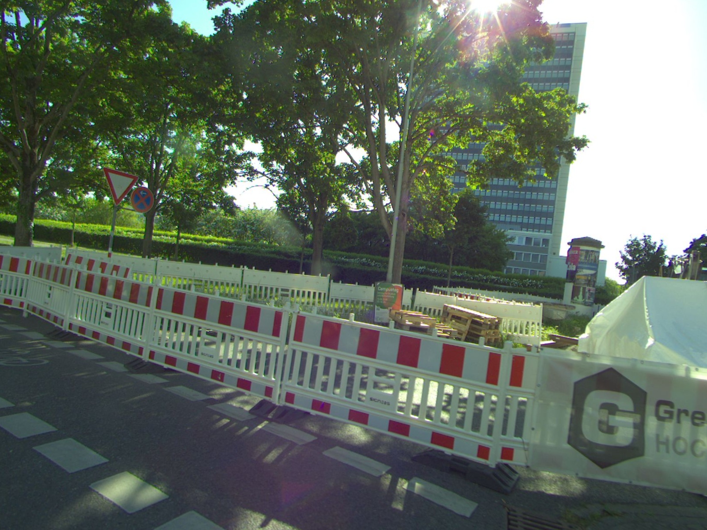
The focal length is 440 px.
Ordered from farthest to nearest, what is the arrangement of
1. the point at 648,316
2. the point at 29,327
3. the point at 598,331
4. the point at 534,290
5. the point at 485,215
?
1. the point at 534,290
2. the point at 485,215
3. the point at 598,331
4. the point at 648,316
5. the point at 29,327

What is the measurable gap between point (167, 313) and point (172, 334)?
3.33 meters

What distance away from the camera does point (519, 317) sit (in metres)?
10.4

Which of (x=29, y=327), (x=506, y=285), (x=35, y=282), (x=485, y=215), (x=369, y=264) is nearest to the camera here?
(x=29, y=327)

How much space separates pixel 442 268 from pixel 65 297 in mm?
32646

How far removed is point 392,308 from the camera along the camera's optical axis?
9.79m

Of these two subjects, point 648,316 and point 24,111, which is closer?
point 648,316

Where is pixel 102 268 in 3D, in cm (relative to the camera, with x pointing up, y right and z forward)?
(-8, -550, 986)

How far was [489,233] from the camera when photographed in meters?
46.4

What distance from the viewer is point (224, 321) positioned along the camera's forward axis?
484 centimetres

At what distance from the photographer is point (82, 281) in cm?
661

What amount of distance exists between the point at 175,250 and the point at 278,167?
22.3 metres

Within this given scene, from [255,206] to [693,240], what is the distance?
48467 mm

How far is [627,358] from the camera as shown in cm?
1034

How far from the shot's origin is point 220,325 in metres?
4.85

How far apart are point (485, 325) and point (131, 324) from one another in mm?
7667

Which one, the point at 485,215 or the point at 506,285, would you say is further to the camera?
the point at 506,285

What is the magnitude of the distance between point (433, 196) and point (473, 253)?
90.0 ft

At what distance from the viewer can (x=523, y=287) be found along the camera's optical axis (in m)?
33.6

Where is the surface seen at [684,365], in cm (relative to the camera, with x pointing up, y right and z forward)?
(-205, 709, 895)

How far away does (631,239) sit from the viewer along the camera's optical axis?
131 feet

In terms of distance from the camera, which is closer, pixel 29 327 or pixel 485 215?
pixel 29 327

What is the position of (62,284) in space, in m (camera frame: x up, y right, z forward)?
(-0.30, -4.58, 7.11)
